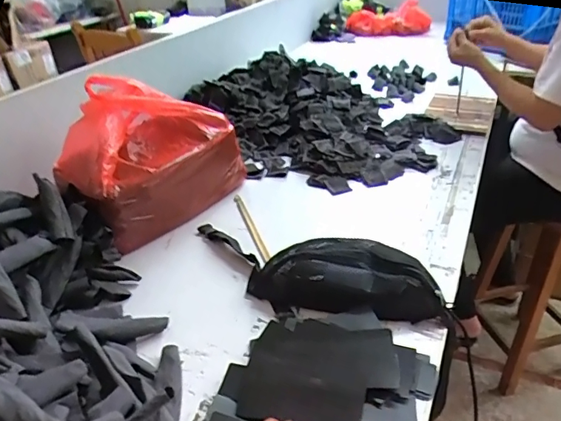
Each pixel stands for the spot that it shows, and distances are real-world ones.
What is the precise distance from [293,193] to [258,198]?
89 mm

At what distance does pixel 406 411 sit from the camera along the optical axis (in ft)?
1.838

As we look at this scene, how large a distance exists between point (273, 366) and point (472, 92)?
1.327 meters

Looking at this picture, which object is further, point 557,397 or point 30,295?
point 557,397

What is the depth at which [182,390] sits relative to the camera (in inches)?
23.76

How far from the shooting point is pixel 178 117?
36.18 inches

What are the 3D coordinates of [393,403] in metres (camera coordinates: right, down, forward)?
(0.140, 0.238, 0.569)

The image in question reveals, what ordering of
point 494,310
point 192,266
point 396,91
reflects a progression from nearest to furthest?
point 192,266
point 396,91
point 494,310

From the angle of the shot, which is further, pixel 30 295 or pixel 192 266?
pixel 192 266

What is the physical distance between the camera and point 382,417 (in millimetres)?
557

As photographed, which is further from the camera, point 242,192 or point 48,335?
point 242,192

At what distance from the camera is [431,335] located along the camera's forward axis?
66.7 centimetres

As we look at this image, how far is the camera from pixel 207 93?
128.5 cm

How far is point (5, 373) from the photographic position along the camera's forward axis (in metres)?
0.516

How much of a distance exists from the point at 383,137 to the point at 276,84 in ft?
1.143

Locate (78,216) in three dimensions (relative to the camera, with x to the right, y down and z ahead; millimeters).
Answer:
(-333, 10, 759)

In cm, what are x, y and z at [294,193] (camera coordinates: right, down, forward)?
(3.2, -4.0, 107.0)

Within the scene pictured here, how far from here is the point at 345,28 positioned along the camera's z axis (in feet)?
6.642

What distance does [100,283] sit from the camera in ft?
2.509

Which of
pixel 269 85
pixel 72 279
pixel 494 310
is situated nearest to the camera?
pixel 72 279

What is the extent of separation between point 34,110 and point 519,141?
3.704 feet

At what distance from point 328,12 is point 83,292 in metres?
1.710

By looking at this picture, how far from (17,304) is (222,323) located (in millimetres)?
279
